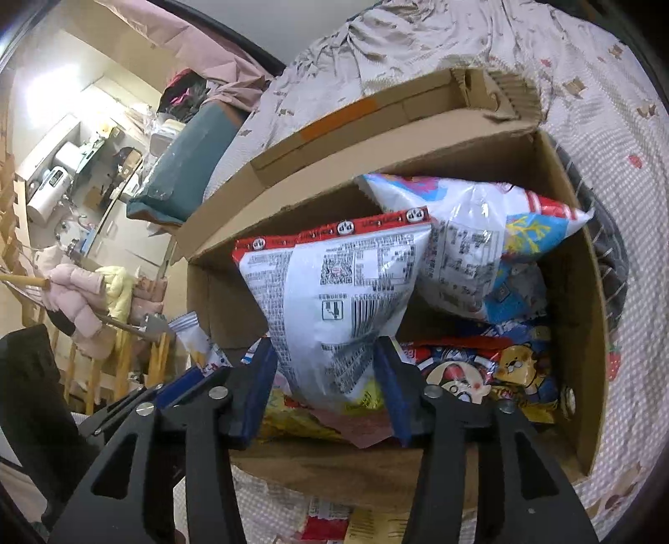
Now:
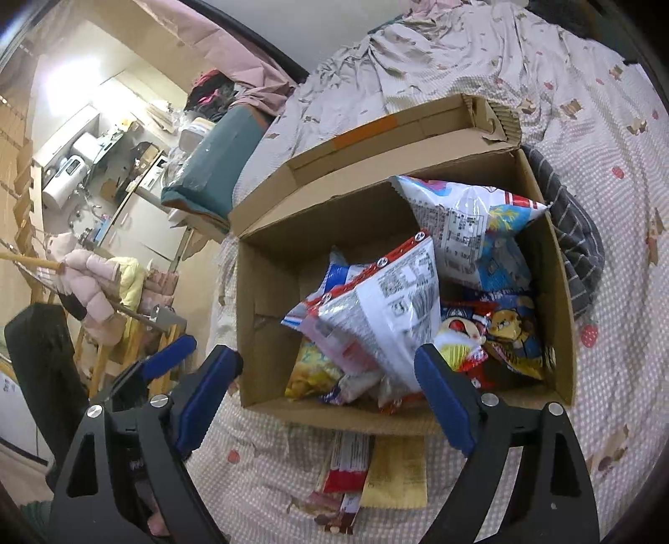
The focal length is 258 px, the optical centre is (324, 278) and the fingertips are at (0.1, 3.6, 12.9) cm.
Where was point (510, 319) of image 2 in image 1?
[523, 359]
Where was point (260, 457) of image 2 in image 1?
[241, 491]
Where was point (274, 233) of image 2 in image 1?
[225, 254]
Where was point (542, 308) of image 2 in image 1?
[564, 341]
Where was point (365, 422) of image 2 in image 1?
[339, 487]
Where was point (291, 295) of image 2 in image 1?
[256, 324]
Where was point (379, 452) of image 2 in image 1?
[359, 510]
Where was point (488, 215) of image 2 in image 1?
[505, 231]
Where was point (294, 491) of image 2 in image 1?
[278, 527]
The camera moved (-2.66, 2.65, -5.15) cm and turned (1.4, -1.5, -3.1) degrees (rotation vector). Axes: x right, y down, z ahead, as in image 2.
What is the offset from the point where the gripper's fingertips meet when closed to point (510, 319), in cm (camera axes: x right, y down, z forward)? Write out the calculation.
Same point in image 1: (523, 359)
Lens distortion: too large to triangulate
Depth by eye ≈ 16.5 cm
Right of the camera ≈ 14.9 cm
Down from the camera ≈ 3.3 cm
From the fingertips = (right, down, depth) - fingertips = (14.9, 3.3, 16.5) - (0.1, 3.6, 12.9) = (14.8, -0.3, 3.6) cm
Is that point where the fingertips would close? no
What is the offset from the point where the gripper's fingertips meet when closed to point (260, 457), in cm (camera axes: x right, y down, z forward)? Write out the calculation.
Same point in image 1: (241, 491)
Lens distortion: too large to triangulate
Depth by eye ≈ 27.7 cm
Right of the camera ≈ -8.5 cm
Down from the camera ≈ 24.0 cm
From the fingertips = (right, down, depth) - fingertips = (-8.5, 24.0, 27.7) - (0.1, 3.6, 12.9) = (-8.6, 20.4, 14.8) cm
Is that point where the fingertips would close? no
